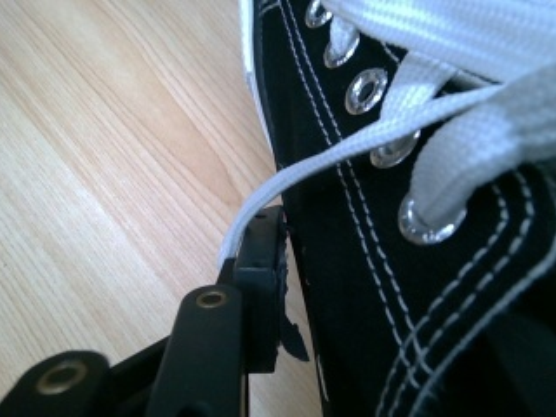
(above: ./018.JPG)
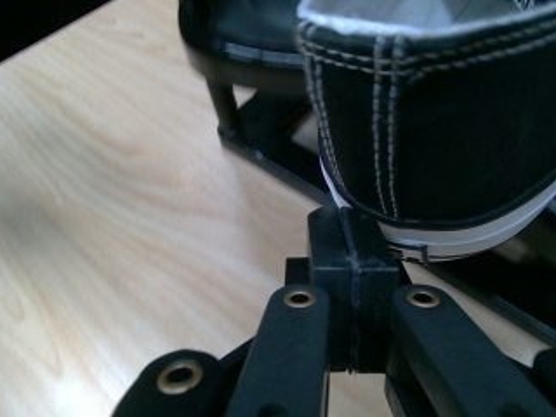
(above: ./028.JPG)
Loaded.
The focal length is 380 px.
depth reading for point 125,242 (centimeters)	27
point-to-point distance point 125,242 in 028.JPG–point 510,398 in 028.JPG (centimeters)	26
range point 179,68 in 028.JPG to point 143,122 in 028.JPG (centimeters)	7
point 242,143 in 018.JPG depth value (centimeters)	14
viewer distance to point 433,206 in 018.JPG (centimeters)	6
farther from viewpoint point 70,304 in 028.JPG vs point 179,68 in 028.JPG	point 179,68 in 028.JPG
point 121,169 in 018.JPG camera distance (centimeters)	15
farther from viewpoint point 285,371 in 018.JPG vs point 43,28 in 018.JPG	point 43,28 in 018.JPG
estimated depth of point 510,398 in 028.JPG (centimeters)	5
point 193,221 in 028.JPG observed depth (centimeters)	27
